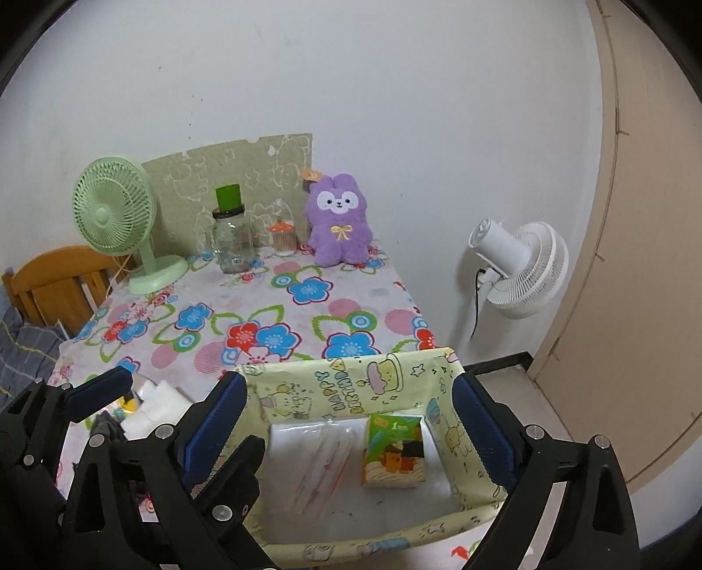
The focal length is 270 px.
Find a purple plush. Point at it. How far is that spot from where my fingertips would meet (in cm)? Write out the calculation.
Where the fingertips would meet: pixel (351, 374), depth ≈ 12.9 cm
Purple plush: pixel (334, 210), depth ≈ 54.9 cm
Ahead = object depth − fingertip depth = 54.9 − 12.9 = 42.0 cm
Right of the fingertips ≈ -3.0 cm
Down from the fingertips ≈ -22.6 cm
Total distance = √(ahead² + right² + down²) = √(42.0² + (-3.0)² + (-22.6)²) = 47.8 cm
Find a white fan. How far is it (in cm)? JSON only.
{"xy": [527, 270], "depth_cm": 56.8}
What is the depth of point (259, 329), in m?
0.401
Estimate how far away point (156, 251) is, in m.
0.619
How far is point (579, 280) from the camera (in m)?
0.810
